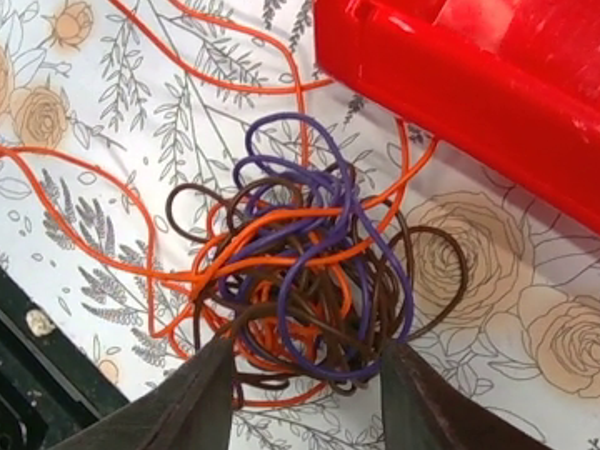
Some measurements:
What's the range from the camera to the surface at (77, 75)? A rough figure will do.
Roughly 0.26 m

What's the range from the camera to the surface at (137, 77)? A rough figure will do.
Roughly 0.24 m

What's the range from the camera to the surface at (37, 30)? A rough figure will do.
Roughly 0.27 m

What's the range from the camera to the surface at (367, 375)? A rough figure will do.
Roughly 0.17 m

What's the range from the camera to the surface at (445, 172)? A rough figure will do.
Roughly 0.19 m

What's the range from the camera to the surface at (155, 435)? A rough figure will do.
Roughly 0.09 m

